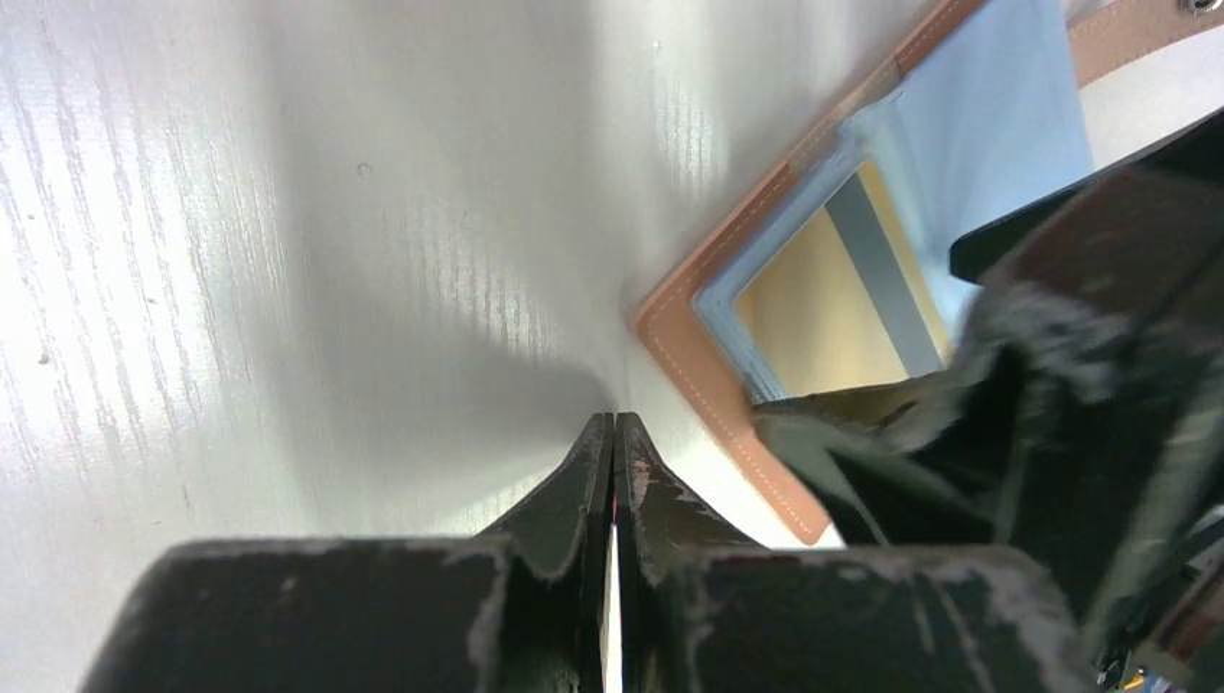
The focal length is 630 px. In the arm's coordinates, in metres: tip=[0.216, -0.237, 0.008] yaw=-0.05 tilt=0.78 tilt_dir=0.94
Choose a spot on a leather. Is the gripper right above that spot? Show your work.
Leather: at (1132, 28)
Where the gripper would land: (602, 417)
Offset right in the image ≈ 0.214 m
Offset up in the image ≈ 0.109 m
Image right, in the arm's axes = (cos(yaw), sin(yaw)) = (cos(-0.05), sin(-0.05)) = (0.999, -0.050)
Image up, in the arm's axes = (-sin(yaw), cos(yaw)) = (0.050, 0.999)
Move = offset right × image right + offset up × image up = 0.214 × (0.999, -0.050) + 0.109 × (0.050, 0.999) = (0.219, 0.098) m
New position = tip + move = (0.216, -0.237) + (0.219, 0.098) = (0.435, -0.139) m
Length of the move = √(0.219² + 0.098²) = 0.240 m
Lined up (within 0.02 m)? 0.240 ≥ 0.02, so no
